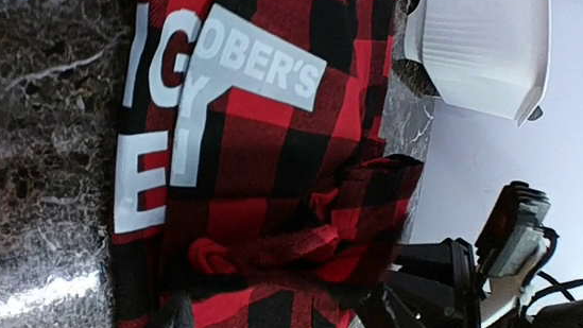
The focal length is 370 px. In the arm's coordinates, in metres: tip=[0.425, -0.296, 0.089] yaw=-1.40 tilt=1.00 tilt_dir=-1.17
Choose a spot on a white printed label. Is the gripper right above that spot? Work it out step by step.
White printed label: at (262, 74)
Going straight down, the gripper lands at: (146, 240)
Offset right in the picture ≈ 0.065 m
Offset up in the picture ≈ 0.054 m
Picture right, in the arm's axes = (cos(yaw), sin(yaw)) = (cos(-1.40), sin(-1.40)) = (0.170, -0.985)
Picture up, in the arm's axes = (-sin(yaw), cos(yaw)) = (0.985, 0.170)
Move = offset right × picture right + offset up × picture up = 0.065 × (0.170, -0.985) + 0.054 × (0.985, 0.170) = (0.064, -0.055) m
New position = tip + move = (0.425, -0.296) + (0.064, -0.055) = (0.489, -0.351) m
Length of the move = √(0.064² + (-0.055)²) = 0.084 m
Lined up (within 0.02 m)? 0.084 ≥ 0.02, so no
